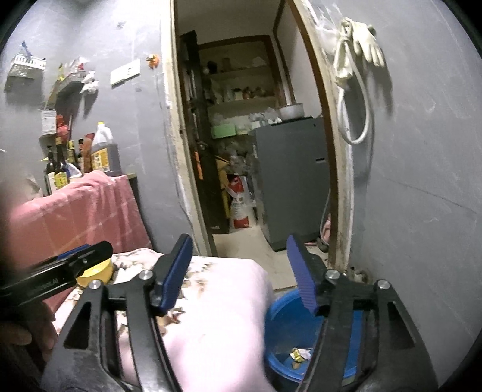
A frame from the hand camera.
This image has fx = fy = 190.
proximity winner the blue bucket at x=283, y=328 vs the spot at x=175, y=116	The blue bucket at x=283, y=328
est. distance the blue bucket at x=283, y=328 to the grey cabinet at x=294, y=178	36 inches
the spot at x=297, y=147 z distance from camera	43 inches
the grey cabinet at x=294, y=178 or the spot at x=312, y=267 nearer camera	The spot at x=312, y=267
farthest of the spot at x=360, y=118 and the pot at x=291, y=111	The pot at x=291, y=111
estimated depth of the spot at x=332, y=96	27 inches
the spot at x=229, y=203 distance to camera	69 inches
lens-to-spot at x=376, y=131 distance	23 inches
